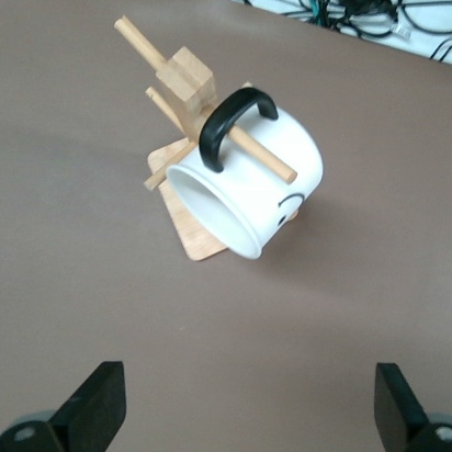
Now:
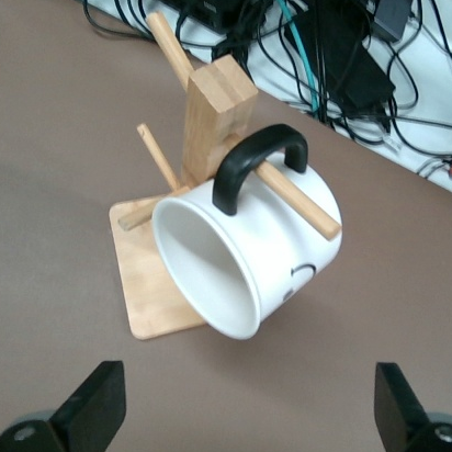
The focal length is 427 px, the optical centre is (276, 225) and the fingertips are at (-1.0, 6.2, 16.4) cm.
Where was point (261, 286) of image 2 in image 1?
[254, 223]
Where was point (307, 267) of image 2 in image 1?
[293, 196]
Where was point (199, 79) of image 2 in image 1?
[164, 76]
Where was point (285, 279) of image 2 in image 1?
[275, 210]
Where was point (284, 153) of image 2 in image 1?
[257, 106]
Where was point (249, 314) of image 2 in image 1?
[252, 243]
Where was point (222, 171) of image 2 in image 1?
[202, 139]
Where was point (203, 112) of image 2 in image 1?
[175, 99]
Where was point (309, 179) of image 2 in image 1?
[281, 124]
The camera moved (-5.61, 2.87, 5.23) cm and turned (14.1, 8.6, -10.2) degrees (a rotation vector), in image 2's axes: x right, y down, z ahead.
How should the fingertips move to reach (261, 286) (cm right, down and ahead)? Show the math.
Match in image 1: (254, 223)
Lens distortion: small
With the camera's turn undone = (254, 223) rotated by (-14.1, -8.6, 10.2) degrees = (178, 321)
Disparity in x = 178 - 261 = -83 px
Pixels from centre = 178 - 276 = -98 px
Depth = (focal length × move right - pixels from centre × move ahead) / disparity = (427 × (-5.61) - (-98) × 5.23) / (-83) = (-2395.47 - (-512.54)) / (-83) = -1882.93 / (-83) = 22.7 cm
Right of the camera = (x - centre x) × depth / focal length = (261 - 276) × 22.7 / 427 = -0.8 cm
Down from the camera = (y - centre y) × depth / focal length = (286 - 225) × 22.7 / 427 = 3.2 cm
From the fingertips = (right, down, depth) - fingertips = (-0.8, 3.2, 22.7) - (-1.0, 6.2, 16.4) = (0.2, -3.0, 6.3) cm
Between the fingers? no
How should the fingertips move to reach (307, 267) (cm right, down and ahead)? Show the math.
Match in image 1: (293, 196)
Lens distortion: small
With the camera's turn undone = (293, 196) rotated by (-14.1, -8.6, 10.2) degrees = (224, 299)
Disparity in x = 224 - 307 = -83 px
Pixels from centre = 224 - 276 = -52 px
Depth = (focal length × move right - pixels from centre × move ahead) / disparity = (427 × (-5.61) - (-52) × 5.23) / (-83) = (-2395.47 - (-271.96)) / (-83) = -2123.51 / (-83) = 25.6 cm
Right of the camera = (x - centre x) × depth / focal length = (307 - 276) × 25.6 / 427 = 1.9 cm
Down from the camera = (y - centre y) × depth / focal length = (267 - 225) × 25.6 / 427 = 2.5 cm
From the fingertips = (right, down, depth) - fingertips = (1.9, 2.5, 25.6) - (-1.0, 6.2, 16.4) = (2.9, -3.7, 9.2) cm
Between the fingers? no
